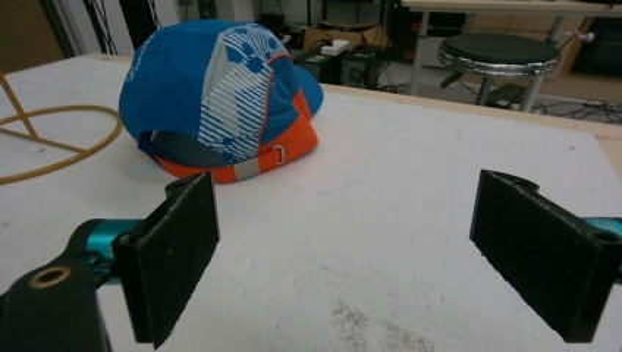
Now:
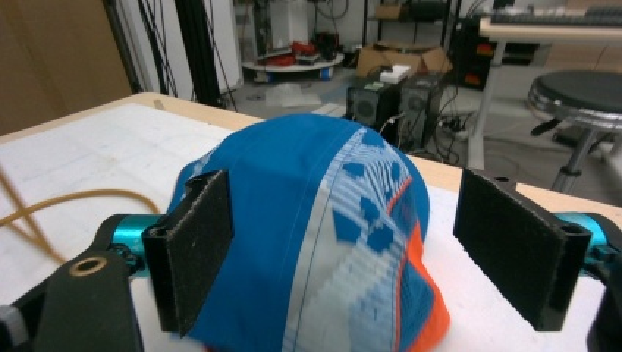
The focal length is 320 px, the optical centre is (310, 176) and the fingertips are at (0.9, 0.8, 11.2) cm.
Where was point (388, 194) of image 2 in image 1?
[267, 54]
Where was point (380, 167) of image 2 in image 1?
[260, 38]
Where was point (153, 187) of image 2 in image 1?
[111, 103]
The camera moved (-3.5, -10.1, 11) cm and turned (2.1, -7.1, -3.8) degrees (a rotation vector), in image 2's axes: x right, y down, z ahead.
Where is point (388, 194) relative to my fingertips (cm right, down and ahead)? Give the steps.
Same point in image 1: (267, 54)
Lens distortion: small
With the camera's turn undone = (267, 54) rotated by (-2.1, 7.1, 3.8) degrees = (315, 67)
Shift in y = 67 - 194 = -127 px
Pixels from centre = 67 - 176 = -109 px
Depth = (focal length * move down - pixels from centre * move ahead) / shift = (320 * (-10.1) - (-109) * 11) / (-127) = (-3232 - (-1199)) / (-127) = -2033 / (-127) = 16.0 cm
Right of the camera = (x - centre x) * depth / focal length = (388 - 310) * 16.0 / 320 = 3.9 cm
Down from the camera = (y - centre y) * depth / focal length = (194 - 176) * 16.0 / 320 = 0.9 cm
From the fingertips = (right, down, depth) - fingertips = (3.9, 0.9, 16.0) - (0.9, 0.8, 11.2) = (3.0, 0.1, 4.8) cm
Between the fingers? no
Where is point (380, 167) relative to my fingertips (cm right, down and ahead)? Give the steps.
Same point in image 1: (260, 38)
Lens distortion: small
With the camera's turn undone = (260, 38) rotated by (-2.1, 7.1, 3.8) degrees = (309, 51)
Shift in y = 51 - 167 = -116 px
Pixels from centre = 51 - 176 = -125 px
Depth = (focal length * move down - pixels from centre * move ahead) / shift = (320 * (-10.1) - (-125) * 11) / (-116) = (-3232 - (-1375)) / (-116) = -1857 / (-116) = 16.0 cm
Right of the camera = (x - centre x) * depth / focal length = (380 - 310) * 16.0 / 320 = 3.5 cm
Down from the camera = (y - centre y) * depth / focal length = (167 - 176) * 16.0 / 320 = -0.5 cm
From the fingertips = (right, down, depth) - fingertips = (3.5, -0.5, 16.0) - (0.9, 0.8, 11.2) = (2.6, -1.3, 4.8) cm
Between the fingers? no
